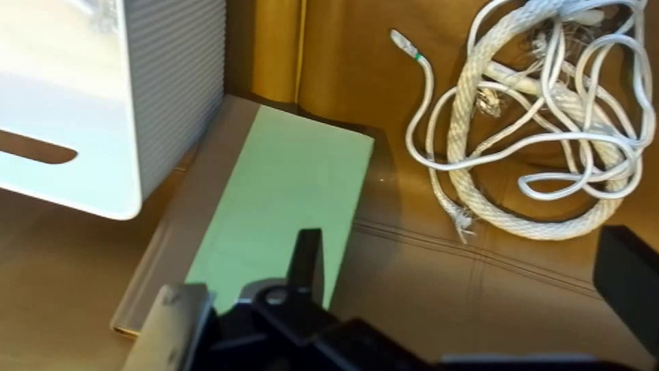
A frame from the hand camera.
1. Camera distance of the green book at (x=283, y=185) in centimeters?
Estimated at 43.4 centimeters.
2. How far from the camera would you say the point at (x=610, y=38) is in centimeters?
Depth: 38.0 centimeters.
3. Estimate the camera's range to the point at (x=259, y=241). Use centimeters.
Somewhere near 40.6 centimeters.
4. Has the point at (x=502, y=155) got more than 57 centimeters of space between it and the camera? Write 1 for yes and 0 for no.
0
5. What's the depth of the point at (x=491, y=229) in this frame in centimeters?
It's roughly 50.1 centimeters from the lens.
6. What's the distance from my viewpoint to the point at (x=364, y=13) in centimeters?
It's 43.5 centimeters away.
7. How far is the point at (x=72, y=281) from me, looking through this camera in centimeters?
Its depth is about 43.7 centimeters.
